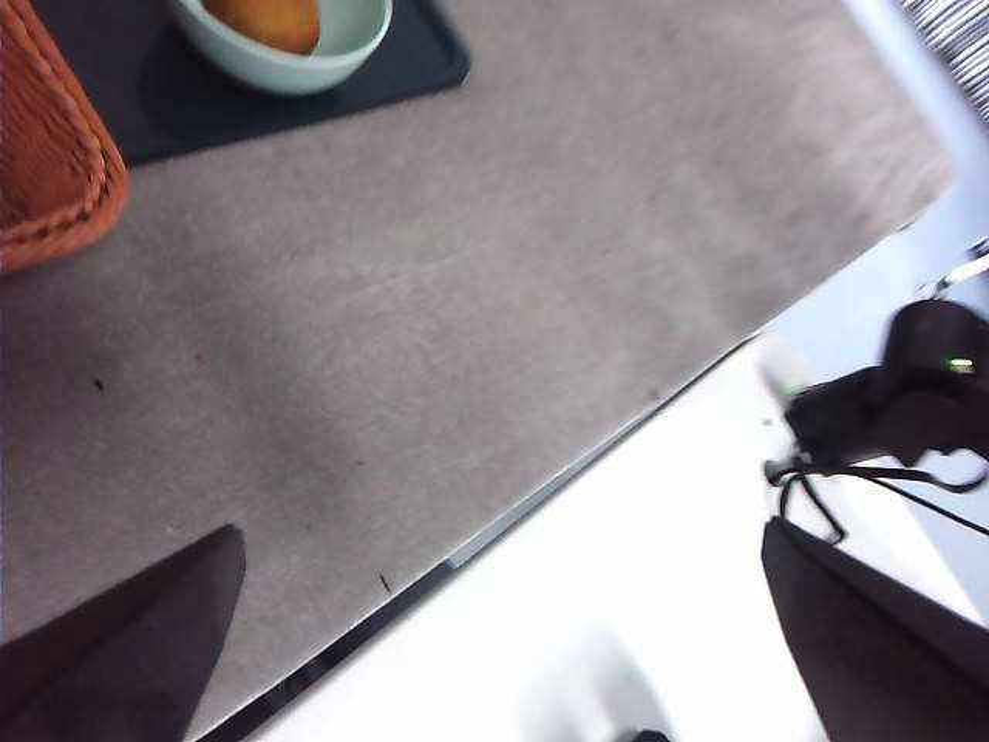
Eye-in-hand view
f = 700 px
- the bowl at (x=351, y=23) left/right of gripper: left
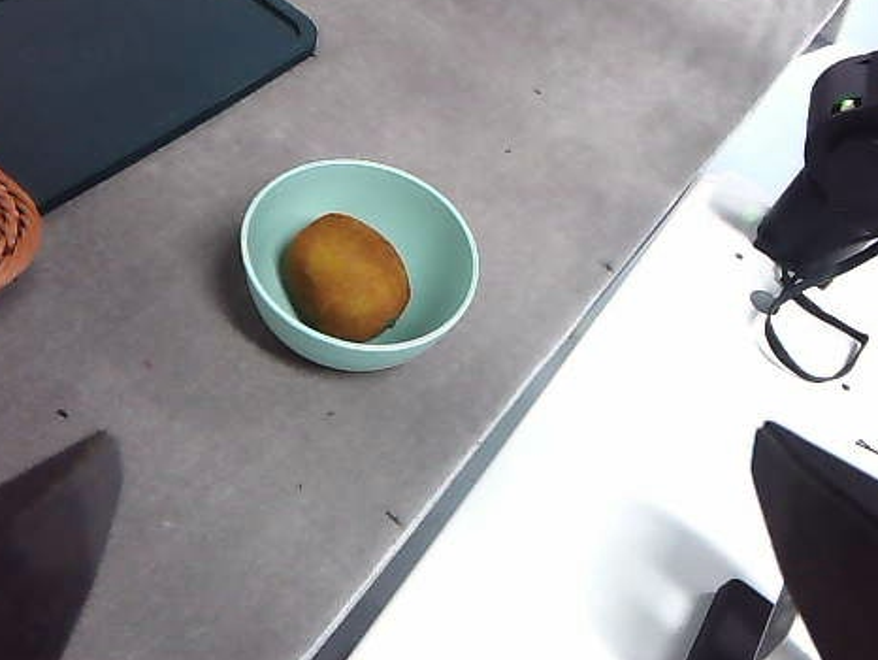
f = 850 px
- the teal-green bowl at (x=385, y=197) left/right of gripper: left
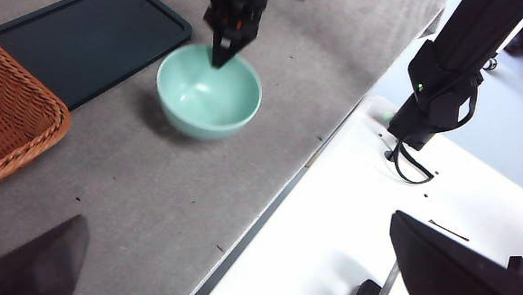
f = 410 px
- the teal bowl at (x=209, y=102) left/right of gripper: left
